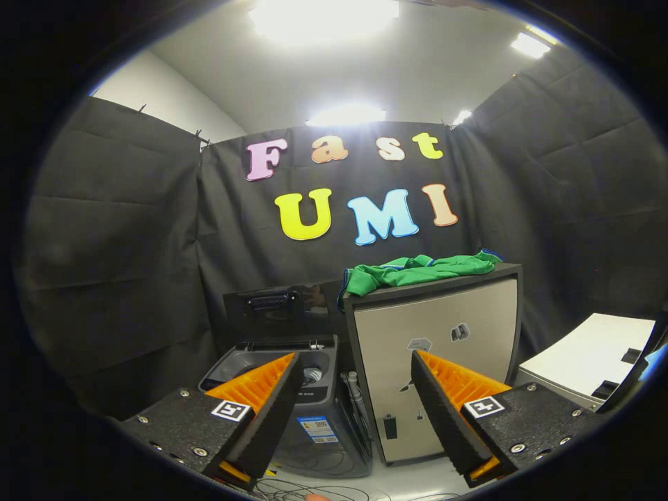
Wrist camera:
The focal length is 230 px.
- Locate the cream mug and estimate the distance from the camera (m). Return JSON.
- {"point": null, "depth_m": null}
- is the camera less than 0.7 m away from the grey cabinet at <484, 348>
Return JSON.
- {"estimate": true}
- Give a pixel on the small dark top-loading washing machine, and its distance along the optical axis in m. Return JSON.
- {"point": [303, 405], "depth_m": 0.35}
